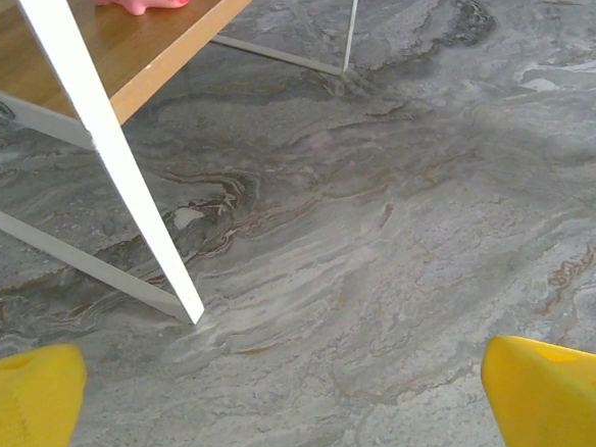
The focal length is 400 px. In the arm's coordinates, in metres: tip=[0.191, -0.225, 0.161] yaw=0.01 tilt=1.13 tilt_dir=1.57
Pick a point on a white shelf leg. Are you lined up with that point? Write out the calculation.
White shelf leg: pixel (107, 150)
Where the gripper would land if lowered vertically: below the picture
Gap right in the picture: about -0.055 m
Gap up in the picture: about 0.067 m
Picture right, in the arm's axes = (cos(yaw), sin(yaw)) = (cos(0.01), sin(0.01)) = (1.000, 0.010)
Picture up, in the arm's axes = (-sin(yaw), cos(yaw)) = (-0.010, 1.000)
Move = gap right * picture right + gap up * picture up = -0.055 * (1.000, 0.010) + 0.067 * (-0.010, 1.000) = (-0.056, 0.066) m
Goal = tip + move = (0.191, -0.225) + (-0.056, 0.066) = (0.135, -0.159) m
Length of the move = sqrt((-0.056)^2 + 0.066^2) = 0.087 m
Lined up (within 0.02 m)? 0.087 >= 0.02, so no
